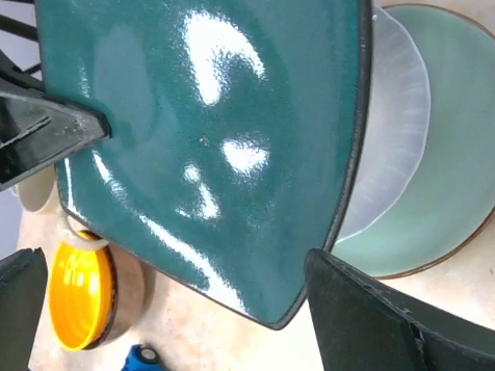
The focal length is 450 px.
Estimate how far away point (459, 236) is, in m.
0.277
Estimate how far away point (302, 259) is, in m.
0.194
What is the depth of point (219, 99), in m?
0.200
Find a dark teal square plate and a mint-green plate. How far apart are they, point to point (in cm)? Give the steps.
Dark teal square plate: at (209, 36), depth: about 18.9 cm
Mint-green plate: at (450, 201), depth: about 28.9 cm
Offset in the image plane: about 17.7 cm
Depth offset = 28.9 - 18.9 = 10.0 cm
Total distance = sqrt(offset in the image plane^2 + depth offset^2) = sqrt(17.7^2 + 10.0^2) = 20.3 cm
